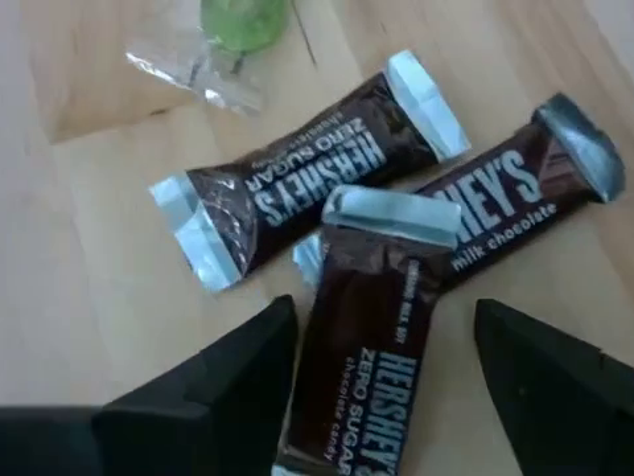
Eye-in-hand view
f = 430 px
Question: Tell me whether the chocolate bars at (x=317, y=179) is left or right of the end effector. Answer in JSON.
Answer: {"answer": "left"}

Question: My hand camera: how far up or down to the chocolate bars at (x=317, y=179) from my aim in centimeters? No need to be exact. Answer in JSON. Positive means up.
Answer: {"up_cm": 3}

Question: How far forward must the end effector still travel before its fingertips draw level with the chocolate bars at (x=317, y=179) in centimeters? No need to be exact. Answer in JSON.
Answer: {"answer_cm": 1}

